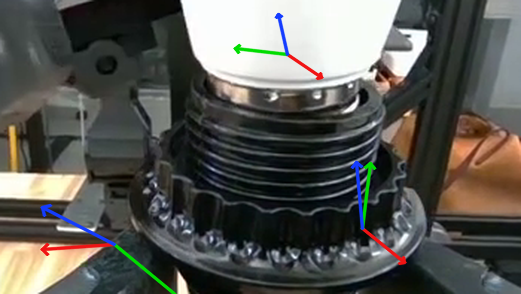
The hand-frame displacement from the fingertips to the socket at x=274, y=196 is 0 cm to the right, 2 cm up and 3 cm back.
